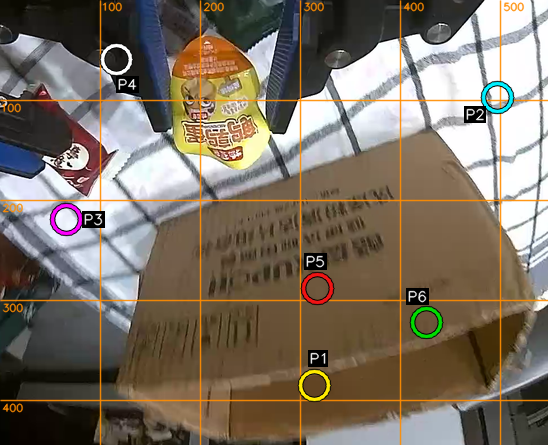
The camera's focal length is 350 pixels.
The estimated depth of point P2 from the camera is 21 cm.
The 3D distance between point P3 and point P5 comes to 24 cm.
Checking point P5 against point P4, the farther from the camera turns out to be point P5.
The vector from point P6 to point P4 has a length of 15 cm.
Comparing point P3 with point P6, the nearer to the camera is point P6.
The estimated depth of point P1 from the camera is 27 cm.
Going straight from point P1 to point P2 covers 27 cm.
